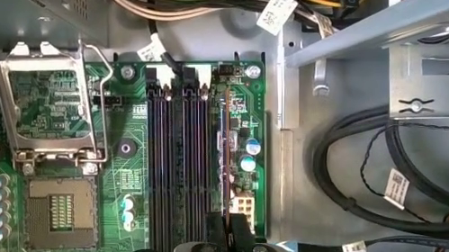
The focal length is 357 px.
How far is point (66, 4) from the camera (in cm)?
14.4
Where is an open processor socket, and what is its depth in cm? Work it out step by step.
Position in the image: (62, 209)
Edge pixels: (25, 214), (97, 212)
Span in pixels = √((97 − 25)² + (214 − 212)²) = 72 px
Real span ≈ 4.0 cm
Depth = focal length × real span / span in pixels = 357 × 4.0 / 72 = 19.8 cm
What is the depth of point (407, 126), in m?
0.219
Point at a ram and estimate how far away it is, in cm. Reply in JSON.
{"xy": [226, 147], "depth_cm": 19.9}
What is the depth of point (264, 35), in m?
0.215
